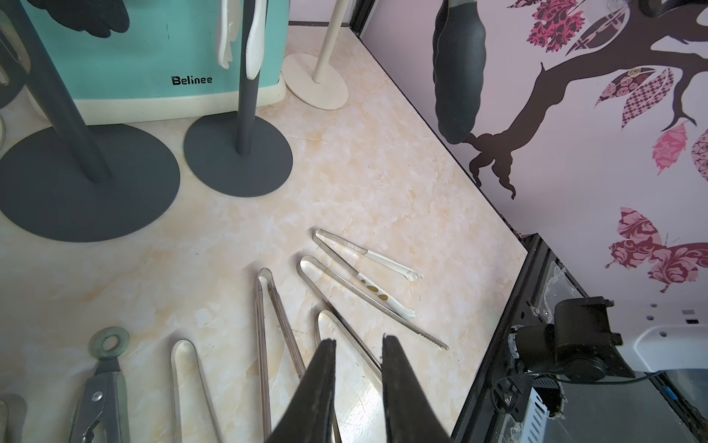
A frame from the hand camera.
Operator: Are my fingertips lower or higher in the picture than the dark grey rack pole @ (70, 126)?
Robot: lower
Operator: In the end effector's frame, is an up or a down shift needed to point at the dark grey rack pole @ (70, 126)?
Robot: up
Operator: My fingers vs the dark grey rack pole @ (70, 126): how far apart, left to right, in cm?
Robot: 23.2 centimetres left
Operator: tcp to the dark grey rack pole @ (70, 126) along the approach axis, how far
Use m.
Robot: 0.145 metres
